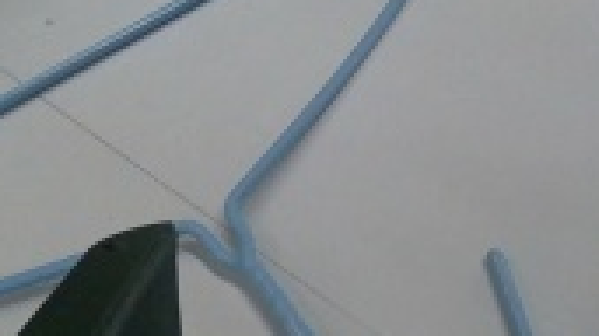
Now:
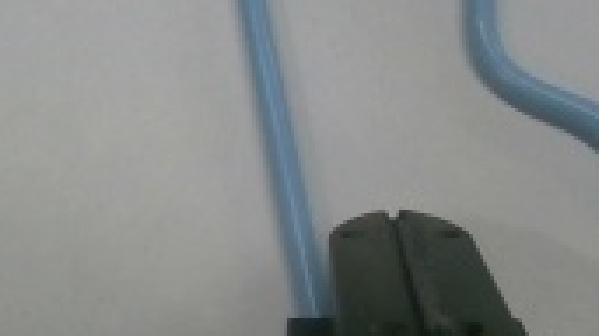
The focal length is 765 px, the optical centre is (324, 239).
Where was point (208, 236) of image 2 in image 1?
[205, 87]
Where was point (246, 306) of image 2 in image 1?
[220, 109]
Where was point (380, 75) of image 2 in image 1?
[289, 30]
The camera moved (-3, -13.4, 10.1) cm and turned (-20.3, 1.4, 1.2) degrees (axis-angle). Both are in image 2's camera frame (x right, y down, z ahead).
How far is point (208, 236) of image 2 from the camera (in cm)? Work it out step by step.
Match in image 1: (205, 87)
Lens distortion: small
Without the rotation = (205, 87) rotated by (20.3, -1.4, -1.2) degrees = (159, -229)
Disparity in y = -229 − 236 = -465 px
Pixels from centre = -229 − 239 = -468 px
Depth = (focal length × move down − pixels from centre × move ahead) ÷ disparity = (765 × (-13.4) − (-468) × 10.1) ÷ (-465) = (-10251 − (-4726.8)) ÷ (-465) = -5524.2 ÷ (-465) = 11.9 cm
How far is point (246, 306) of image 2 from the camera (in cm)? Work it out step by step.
Match in image 1: (220, 109)
Lens distortion: small
Without the rotation = (220, 109) rotated by (20.3, -1.4, -1.2) degrees = (179, -200)
Disparity in y = -200 − 306 = -506 px
Pixels from centre = -200 − 239 = -439 px
Depth = (focal length × move down − pixels from centre × move ahead) ÷ disparity = (765 × (-13.4) − (-439) × 10.1) ÷ (-506) = (-10251 − (-4433.9)) ÷ (-506) = -5817.1 ÷ (-506) = 11.5 cm
